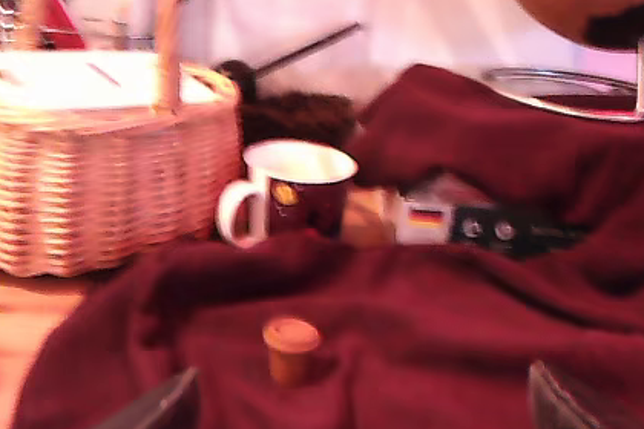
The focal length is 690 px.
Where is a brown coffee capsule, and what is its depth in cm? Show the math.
Pixel: (293, 339)
Endpoints: (291, 317), (291, 386)
Size in the image = 386 − 317 = 69 px
Physical size ≈ 3.8 cm
Depth = focal length × physical size ÷ size in the image = 690 × 3.8 ÷ 69 = 38.0 cm
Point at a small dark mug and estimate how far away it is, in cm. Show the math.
Pixel: (296, 183)
Endpoints: (223, 193), (347, 193)
Size in the image = 347 − 223 = 124 px
Physical size ≈ 9.1 cm
Depth = focal length × physical size ÷ size in the image = 690 × 9.1 ÷ 124 = 50.6 cm
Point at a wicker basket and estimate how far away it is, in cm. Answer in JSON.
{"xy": [31, 190], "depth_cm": 42.8}
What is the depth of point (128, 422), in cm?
10.6
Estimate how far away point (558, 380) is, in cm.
11.7
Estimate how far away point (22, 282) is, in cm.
46.9
